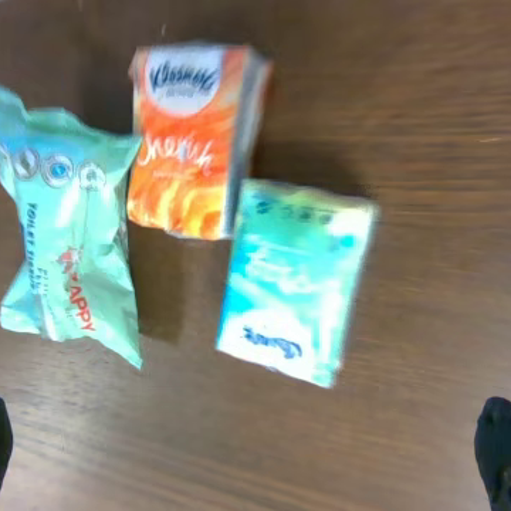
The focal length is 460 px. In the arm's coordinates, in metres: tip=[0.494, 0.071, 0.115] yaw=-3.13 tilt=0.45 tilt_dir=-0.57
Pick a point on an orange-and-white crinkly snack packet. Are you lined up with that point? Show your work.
Orange-and-white crinkly snack packet: pixel (200, 80)
Going straight down, the gripper lands at: (326, 305)
Offset right in the picture ≈ -0.055 m
Offset up in the picture ≈ 0.086 m
Picture right, in the arm's axes = (cos(yaw), sin(yaw)) = (cos(-3.13), sin(-3.13)) = (-1.000, -0.012)
Picture up, in the arm's axes = (-sin(yaw), cos(yaw)) = (0.012, -1.000)
Move = offset right × picture right + offset up × picture up = -0.055 × (-1.000, -0.012) + 0.086 × (0.012, -1.000) = (0.056, -0.085) m
Goal = tip + move = (0.494, 0.071) + (0.056, -0.085) = (0.550, -0.014) m
Distance to move = √(0.056² + (-0.085)²) = 0.102 m
Lined up (within 0.02 m)? 0.102 ≥ 0.02, so no
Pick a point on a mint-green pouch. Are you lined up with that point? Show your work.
Mint-green pouch: pixel (61, 161)
Going straight down, the gripper lands at: (326, 305)
Offset right in the picture ≈ -0.119 m
Offset up in the picture ≈ 0.053 m
Picture right, in the arm's axes = (cos(yaw), sin(yaw)) = (cos(-3.13), sin(-3.13)) = (-1.000, -0.012)
Picture up, in the arm's axes = (-sin(yaw), cos(yaw)) = (0.012, -1.000)
Move = offset right × picture right + offset up × picture up = -0.119 × (-1.000, -0.012) + 0.053 × (0.012, -1.000) = (0.120, -0.052) m
Goal = tip + move = (0.494, 0.071) + (0.120, -0.052) = (0.614, 0.019) m
Distance to move = √(0.120² + (-0.052)²) = 0.131 m
Lined up (within 0.02 m)? 0.131 ≥ 0.02, so no
